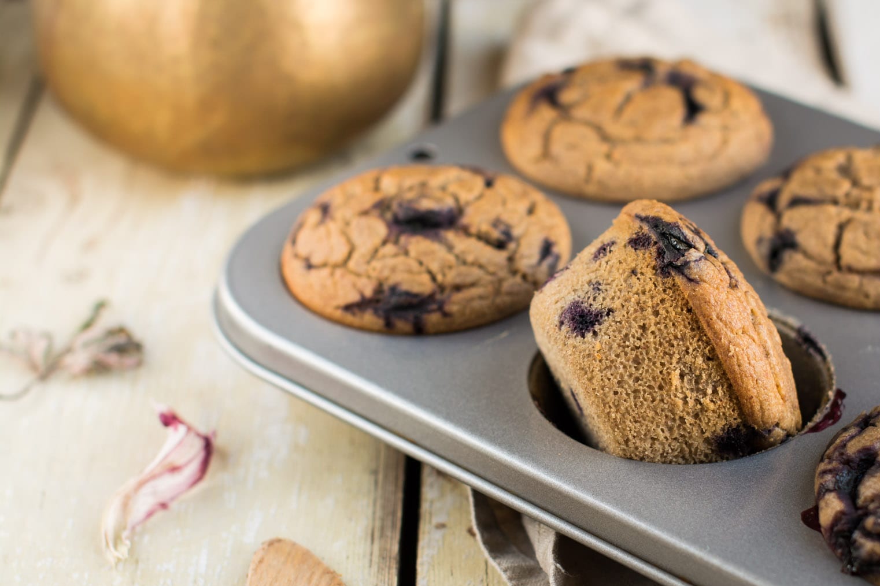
(1) does the camera sit more than 40 centimetres from point (361, 76)
Solution: yep
(2) Camera distance of the dried flower petal seen at (156, 483)? (Unit: centimeters) Answer in a sentence.
Solution: It's 40.2 centimetres away.
(3) Nearer to camera: point (6, 292), or point (416, 249)? Tell me briefly.
Solution: Point (416, 249), I think.
(4) how far away is point (791, 446) from the camera in this shot
(Unit: centimeters) Tell me briefly.
Solution: Looks like 36.4 centimetres.
(5) Estimate the real-world distance between point (361, 76) and the dried flower petal seen at (156, 483). (Unit: centimeters) Tell me briefly.
Solution: Best guess: 15.7 centimetres.
